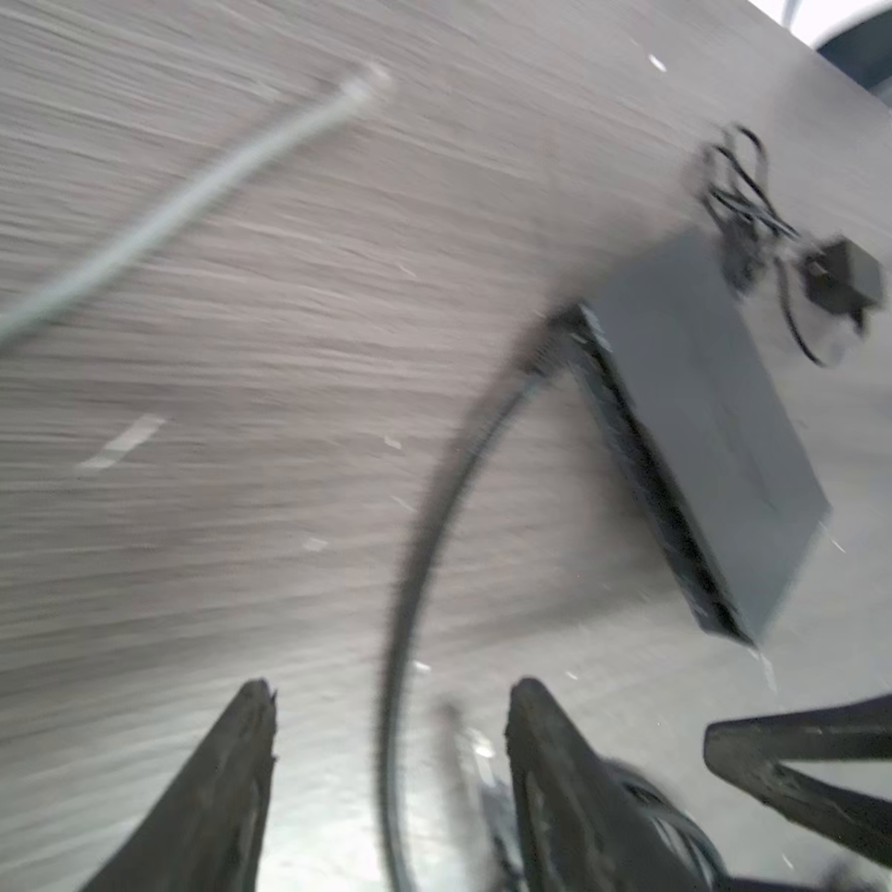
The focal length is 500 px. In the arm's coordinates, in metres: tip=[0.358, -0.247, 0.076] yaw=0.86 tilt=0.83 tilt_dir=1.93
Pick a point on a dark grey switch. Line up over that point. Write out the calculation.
Dark grey switch: pixel (713, 432)
Going straight down, the gripper lands at: (283, 659)
Offset right in the picture ~ 0.185 m
Offset up in the picture ~ 0.076 m
Picture right, in the arm's axes = (cos(yaw), sin(yaw)) = (cos(0.86), sin(0.86)) = (0.652, 0.758)
Picture up, in the arm's axes = (-sin(yaw), cos(yaw)) = (-0.758, 0.652)
Move = offset right * picture right + offset up * picture up = 0.185 * (0.652, 0.758) + 0.076 * (-0.758, 0.652) = (0.063, 0.190) m
New position = tip + move = (0.358, -0.247) + (0.063, 0.190) = (0.421, -0.057) m
Distance to move = sqrt(0.063**2 + 0.190**2) = 0.200 m
Lined up before the move (within 0.02 m)? 0.200 >= 0.02, so no
